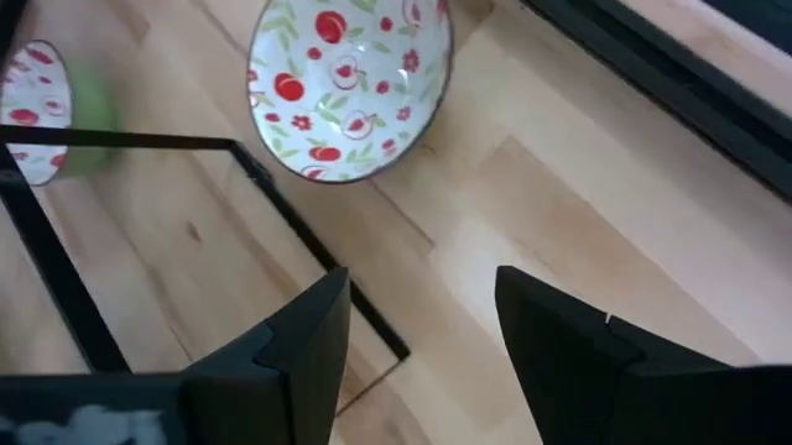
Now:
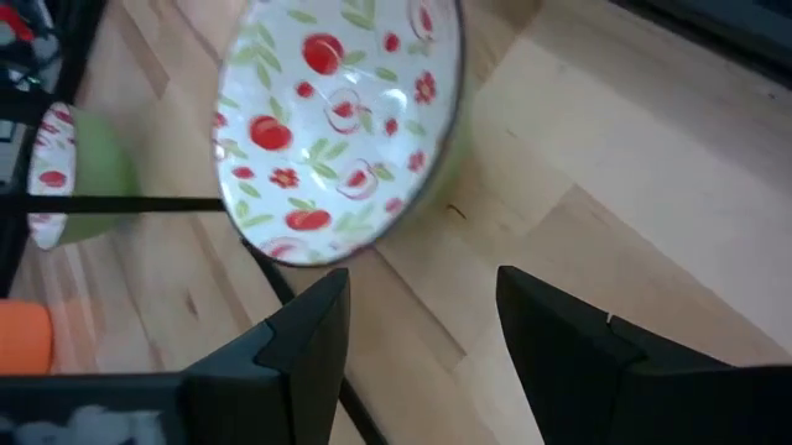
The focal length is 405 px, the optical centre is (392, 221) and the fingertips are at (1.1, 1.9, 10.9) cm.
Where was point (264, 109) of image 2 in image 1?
[284, 68]
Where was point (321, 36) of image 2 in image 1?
[331, 13]
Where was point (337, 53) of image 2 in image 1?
[342, 28]
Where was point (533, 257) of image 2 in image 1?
[482, 181]
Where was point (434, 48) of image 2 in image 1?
[420, 33]
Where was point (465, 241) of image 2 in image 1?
[435, 169]
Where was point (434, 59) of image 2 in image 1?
[420, 41]
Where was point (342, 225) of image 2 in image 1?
[350, 158]
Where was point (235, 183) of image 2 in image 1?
[268, 125]
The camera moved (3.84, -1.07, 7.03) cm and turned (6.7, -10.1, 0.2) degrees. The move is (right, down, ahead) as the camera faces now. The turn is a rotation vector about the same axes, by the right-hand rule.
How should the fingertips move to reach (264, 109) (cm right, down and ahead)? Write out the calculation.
Match in image 1: (284, 68)
Lens distortion: small
Without the rotation = (284, 68) rotated by (-6.7, 10.1, -0.2) degrees = (360, 124)
Parallax in x = 360 - 264 = 96 px
Pixels from centre = 360 - 392 = -32 px
Depth = (focal length × move right - pixels from centre × move ahead) / parallax = (405 × 3.84 - (-32) × 7.03) / 96 = (1555.2 - (-224.96)) / 96 = 1780.16 / 96 = 18.5 cm
Right of the camera = (x - centre x) × depth / focal length = (264 - 392) × 18.5 / 405 = -5.8 cm
Down from the camera = (y - centre y) × depth / focal length = (109 - 221) × 18.5 / 405 = -5.1 cm
From the fingertips = (right, down, depth) - fingertips = (-5.8, -5.1, 18.5) - (1.1, 1.9, 10.9) = (-6.9, -7.0, 7.6) cm
Between the fingers? no
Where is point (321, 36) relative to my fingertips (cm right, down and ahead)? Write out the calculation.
Match in image 1: (331, 13)
Lens distortion: small
Without the rotation = (331, 13) rotated by (-6.7, 10.1, -0.2) degrees = (404, 72)
Parallax in x = 404 - 321 = 83 px
Pixels from centre = 404 - 392 = 12 px
Depth = (focal length × move right - pixels from centre × move ahead) / parallax = (405 × 3.84 - 12 × 7.03) / 83 = (1555.2 - 84.36) / 83 = 1470.84 / 83 = 17.7 cm
Right of the camera = (x - centre x) × depth / focal length = (321 - 392) × 17.7 / 405 = -3.1 cm
Down from the camera = (y - centre y) × depth / focal length = (36 - 221) × 17.7 / 405 = -8.1 cm
From the fingertips = (right, down, depth) - fingertips = (-3.1, -8.1, 17.7) - (1.1, 1.9, 10.9) = (-4.2, -10.0, 6.8) cm
Between the fingers? no
